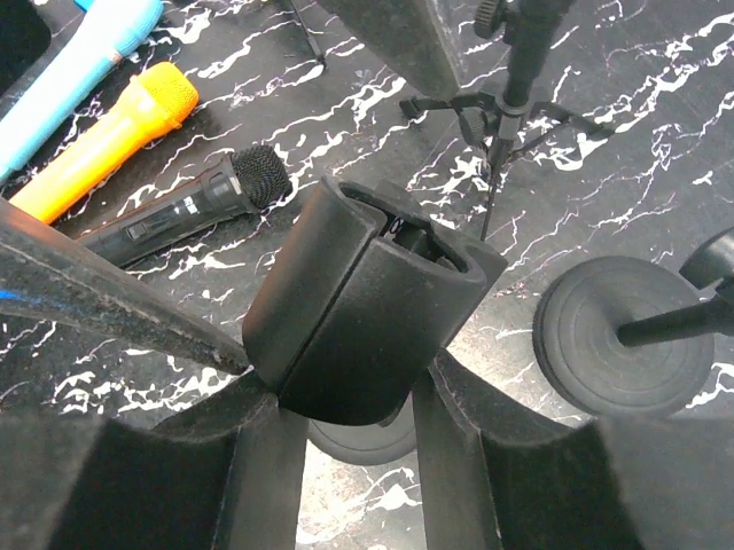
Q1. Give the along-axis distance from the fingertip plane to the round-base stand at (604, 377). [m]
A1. About 0.062 m along the axis.

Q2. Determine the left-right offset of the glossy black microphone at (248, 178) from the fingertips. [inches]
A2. Estimate: 3.4 in to the left.

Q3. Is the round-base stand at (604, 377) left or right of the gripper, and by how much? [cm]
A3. My estimate is 16.0 cm to the right.

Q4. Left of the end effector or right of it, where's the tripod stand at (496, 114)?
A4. Confirmed: right.

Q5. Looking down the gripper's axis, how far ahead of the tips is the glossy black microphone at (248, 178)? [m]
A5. About 0.188 m along the axis.

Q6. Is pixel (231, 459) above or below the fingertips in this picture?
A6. Pixel (231, 459) appears below the fingertips in the picture.

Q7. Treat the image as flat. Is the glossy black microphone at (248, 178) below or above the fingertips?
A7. In the image, the glossy black microphone at (248, 178) is above the fingertips.

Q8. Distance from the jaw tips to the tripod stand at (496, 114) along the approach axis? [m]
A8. Roughly 0.166 m ahead of the tips.

